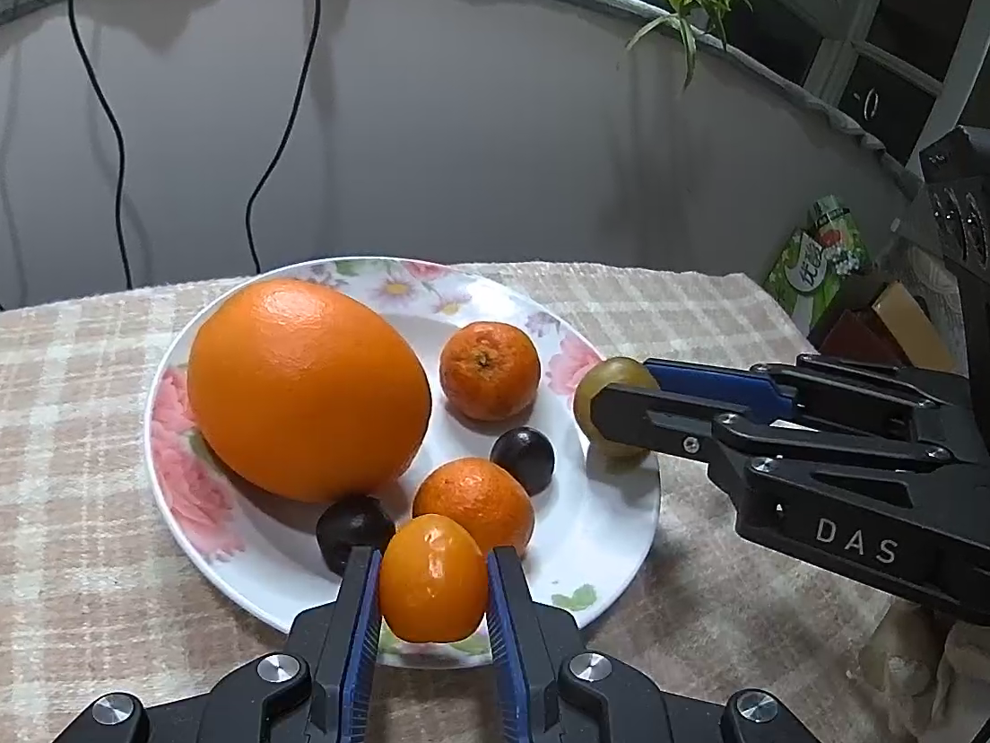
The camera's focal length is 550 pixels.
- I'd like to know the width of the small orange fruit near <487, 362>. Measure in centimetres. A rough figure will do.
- Probably around 4 cm.
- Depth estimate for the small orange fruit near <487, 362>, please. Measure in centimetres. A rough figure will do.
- 20 cm, roughly.
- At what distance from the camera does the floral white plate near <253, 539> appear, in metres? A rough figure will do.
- I'd estimate 0.15 m.
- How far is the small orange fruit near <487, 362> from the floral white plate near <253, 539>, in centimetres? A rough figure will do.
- I'd say 10 cm.
